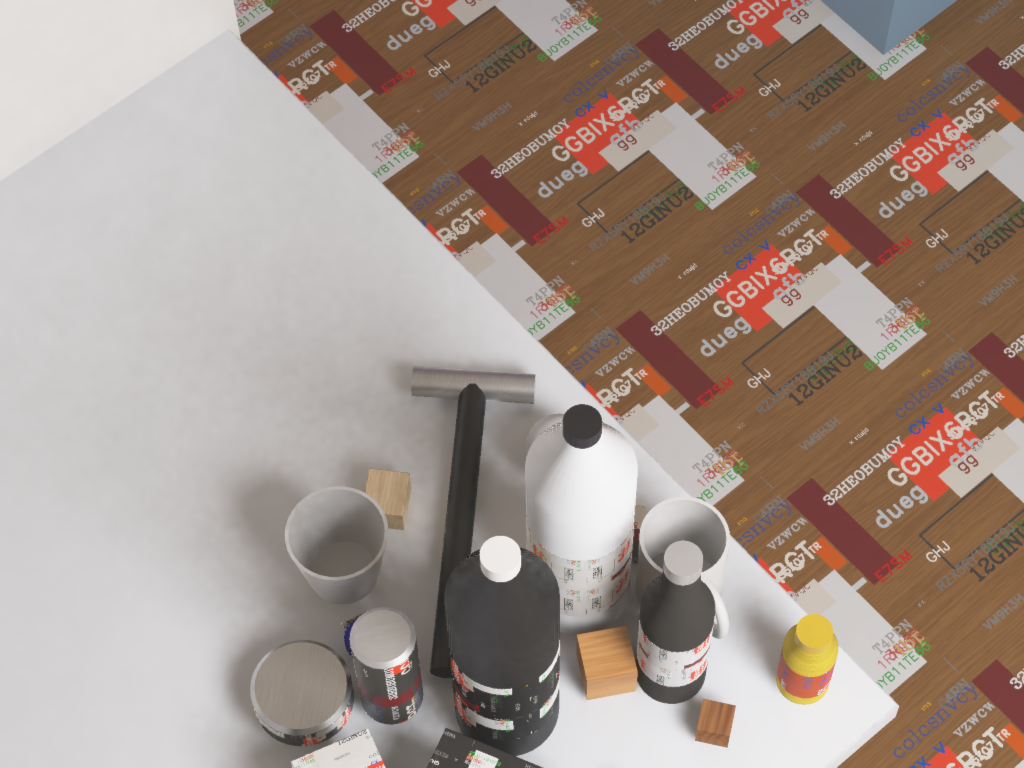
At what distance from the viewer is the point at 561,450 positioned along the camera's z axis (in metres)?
1.84

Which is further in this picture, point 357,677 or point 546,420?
point 546,420

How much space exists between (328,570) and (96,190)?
461 millimetres

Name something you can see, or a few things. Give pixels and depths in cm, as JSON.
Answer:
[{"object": "hammer", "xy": [464, 466], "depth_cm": 212.5}, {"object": "bottle", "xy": [504, 646], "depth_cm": 181.7}]

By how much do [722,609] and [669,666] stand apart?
2.64 inches

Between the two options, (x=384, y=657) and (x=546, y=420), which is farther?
(x=546, y=420)

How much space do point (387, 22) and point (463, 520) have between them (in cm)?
135.9

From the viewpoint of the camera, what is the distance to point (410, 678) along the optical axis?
1.97m

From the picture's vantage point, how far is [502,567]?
1766 mm

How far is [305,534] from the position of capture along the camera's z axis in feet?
6.81

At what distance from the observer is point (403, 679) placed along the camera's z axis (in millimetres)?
1957

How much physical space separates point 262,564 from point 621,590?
319 millimetres

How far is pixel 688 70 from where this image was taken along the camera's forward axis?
326.2cm

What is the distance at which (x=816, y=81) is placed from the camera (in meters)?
3.25

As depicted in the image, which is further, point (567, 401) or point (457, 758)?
point (567, 401)

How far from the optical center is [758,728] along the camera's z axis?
6.668 ft

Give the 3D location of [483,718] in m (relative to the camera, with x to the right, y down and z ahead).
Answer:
(-0.023, 0.270, 1.955)

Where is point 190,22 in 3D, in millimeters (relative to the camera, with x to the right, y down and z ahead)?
(-310, -348, 2335)
